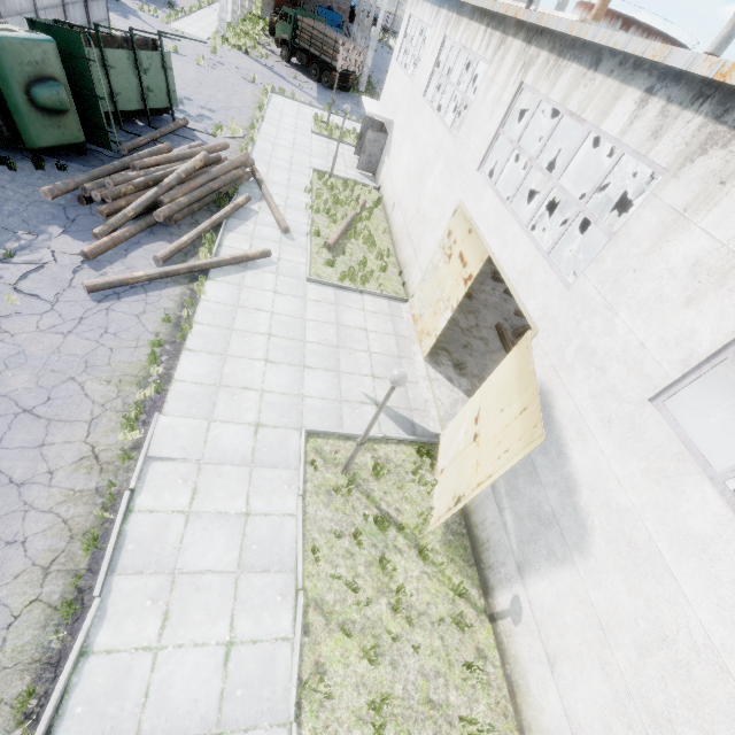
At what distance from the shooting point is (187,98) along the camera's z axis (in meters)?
20.5

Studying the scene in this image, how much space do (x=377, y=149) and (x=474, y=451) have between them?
759 inches

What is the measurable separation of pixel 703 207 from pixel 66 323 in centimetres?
1198

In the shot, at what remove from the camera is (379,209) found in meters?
18.7

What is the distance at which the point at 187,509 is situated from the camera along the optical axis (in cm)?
679

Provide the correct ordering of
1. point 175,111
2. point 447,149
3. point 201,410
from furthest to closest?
point 175,111
point 447,149
point 201,410

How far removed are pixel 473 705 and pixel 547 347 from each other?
20.6 feet

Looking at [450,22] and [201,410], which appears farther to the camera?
[450,22]

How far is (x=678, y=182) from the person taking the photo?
4.97 metres

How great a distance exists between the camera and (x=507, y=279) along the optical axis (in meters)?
8.16

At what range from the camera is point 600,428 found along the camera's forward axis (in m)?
5.54

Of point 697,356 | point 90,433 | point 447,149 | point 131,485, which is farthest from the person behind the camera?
point 447,149

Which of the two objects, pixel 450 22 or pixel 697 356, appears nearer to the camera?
pixel 697 356

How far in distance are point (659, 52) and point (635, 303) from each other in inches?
135

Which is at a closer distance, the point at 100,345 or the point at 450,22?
the point at 100,345

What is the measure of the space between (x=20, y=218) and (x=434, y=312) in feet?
39.7

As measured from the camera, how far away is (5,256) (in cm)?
923

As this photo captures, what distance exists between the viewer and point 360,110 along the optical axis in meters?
31.1

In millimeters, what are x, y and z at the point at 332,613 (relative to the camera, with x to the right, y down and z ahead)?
(-603, 4239, 6324)

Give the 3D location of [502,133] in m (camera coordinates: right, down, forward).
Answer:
(3.44, -5.96, 9.38)

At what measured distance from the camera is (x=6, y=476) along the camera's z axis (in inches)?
246

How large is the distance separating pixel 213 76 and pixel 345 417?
27.6m

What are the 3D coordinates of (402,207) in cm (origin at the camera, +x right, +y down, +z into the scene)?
(152, -694, 1593)
